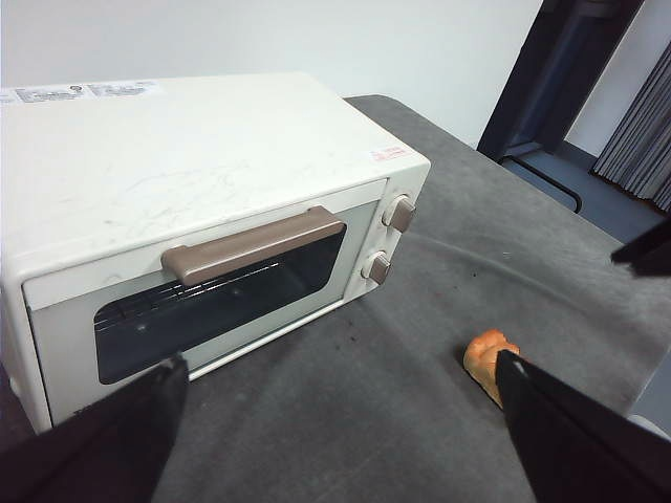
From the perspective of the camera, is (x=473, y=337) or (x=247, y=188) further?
(x=473, y=337)

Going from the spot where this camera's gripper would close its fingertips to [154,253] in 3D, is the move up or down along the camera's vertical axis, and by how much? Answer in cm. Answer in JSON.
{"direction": "up", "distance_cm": 2.9}

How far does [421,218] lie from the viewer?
78.8 centimetres

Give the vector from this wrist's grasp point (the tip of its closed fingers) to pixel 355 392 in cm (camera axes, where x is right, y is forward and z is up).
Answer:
(1.2, 36.3, -11.4)

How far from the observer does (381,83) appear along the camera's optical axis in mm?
1167

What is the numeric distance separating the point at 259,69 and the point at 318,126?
49.5cm

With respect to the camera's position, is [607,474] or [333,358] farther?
[333,358]

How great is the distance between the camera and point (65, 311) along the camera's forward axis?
0.28 m

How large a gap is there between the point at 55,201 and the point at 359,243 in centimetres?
27.0

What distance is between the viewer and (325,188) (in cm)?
37.8

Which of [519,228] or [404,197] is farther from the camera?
[519,228]

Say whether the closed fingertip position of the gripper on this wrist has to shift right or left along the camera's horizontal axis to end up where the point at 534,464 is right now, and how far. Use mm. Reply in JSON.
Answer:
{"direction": "right", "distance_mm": 40}

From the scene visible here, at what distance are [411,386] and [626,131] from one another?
354.9cm

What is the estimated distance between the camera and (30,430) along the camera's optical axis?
1.235ft

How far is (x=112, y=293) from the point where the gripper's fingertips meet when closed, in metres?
0.22

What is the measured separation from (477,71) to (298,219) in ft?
4.28

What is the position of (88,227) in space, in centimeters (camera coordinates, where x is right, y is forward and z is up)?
(-14.7, 27.5, 1.4)

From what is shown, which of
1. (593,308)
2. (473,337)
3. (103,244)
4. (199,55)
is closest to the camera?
(103,244)

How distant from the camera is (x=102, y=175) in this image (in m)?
0.31

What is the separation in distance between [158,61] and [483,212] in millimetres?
595

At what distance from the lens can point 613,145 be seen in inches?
134.70

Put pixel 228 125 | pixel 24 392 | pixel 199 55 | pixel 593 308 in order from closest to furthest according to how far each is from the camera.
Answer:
1. pixel 24 392
2. pixel 228 125
3. pixel 593 308
4. pixel 199 55

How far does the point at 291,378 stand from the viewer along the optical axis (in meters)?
0.48

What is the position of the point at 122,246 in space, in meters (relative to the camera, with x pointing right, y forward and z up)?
(-0.127, 0.275, 0.003)

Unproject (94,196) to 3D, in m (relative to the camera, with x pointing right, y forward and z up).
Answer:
(-0.154, 0.297, 0.034)

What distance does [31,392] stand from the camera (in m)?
0.30

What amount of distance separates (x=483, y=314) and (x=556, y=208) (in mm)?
428
